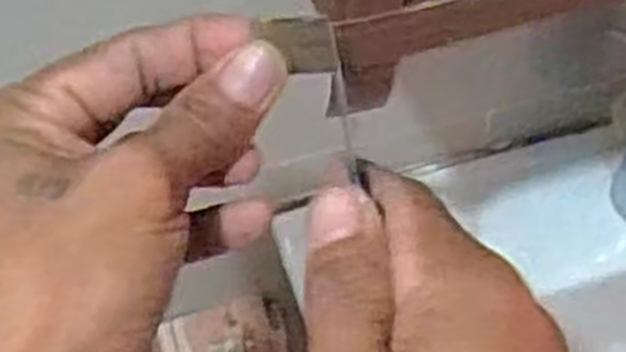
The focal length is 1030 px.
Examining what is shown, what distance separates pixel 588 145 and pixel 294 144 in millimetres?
191

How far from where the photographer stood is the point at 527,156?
2.137ft

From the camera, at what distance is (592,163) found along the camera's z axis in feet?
2.123

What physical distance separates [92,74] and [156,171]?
0.045 meters

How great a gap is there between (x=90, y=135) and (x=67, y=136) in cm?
1.1

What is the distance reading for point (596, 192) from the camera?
64.4 cm

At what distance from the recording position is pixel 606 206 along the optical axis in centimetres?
64.1

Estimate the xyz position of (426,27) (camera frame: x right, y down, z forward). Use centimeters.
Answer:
(3.5, -4.6, 31.5)

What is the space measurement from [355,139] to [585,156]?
0.497 ft

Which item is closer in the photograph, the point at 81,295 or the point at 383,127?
the point at 81,295

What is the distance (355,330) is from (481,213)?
1.316 feet

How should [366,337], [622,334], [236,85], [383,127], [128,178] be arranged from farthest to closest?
[622,334] → [383,127] → [236,85] → [128,178] → [366,337]

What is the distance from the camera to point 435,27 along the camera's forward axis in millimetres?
315

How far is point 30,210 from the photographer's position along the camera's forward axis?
0.905ft

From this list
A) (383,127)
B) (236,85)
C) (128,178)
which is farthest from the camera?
(383,127)

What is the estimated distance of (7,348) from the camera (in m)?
0.264

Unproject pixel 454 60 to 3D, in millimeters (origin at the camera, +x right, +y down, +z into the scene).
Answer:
(85, -69, 609)

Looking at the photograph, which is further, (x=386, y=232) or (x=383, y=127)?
(x=383, y=127)

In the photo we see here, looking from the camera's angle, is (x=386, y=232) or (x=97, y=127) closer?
(x=386, y=232)

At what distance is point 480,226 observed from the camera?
0.644 meters

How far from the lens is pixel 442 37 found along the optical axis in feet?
1.045

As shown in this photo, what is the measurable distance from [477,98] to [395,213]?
13.90 inches

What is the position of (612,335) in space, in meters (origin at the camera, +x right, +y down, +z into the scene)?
(0.205, 0.109, 0.701)
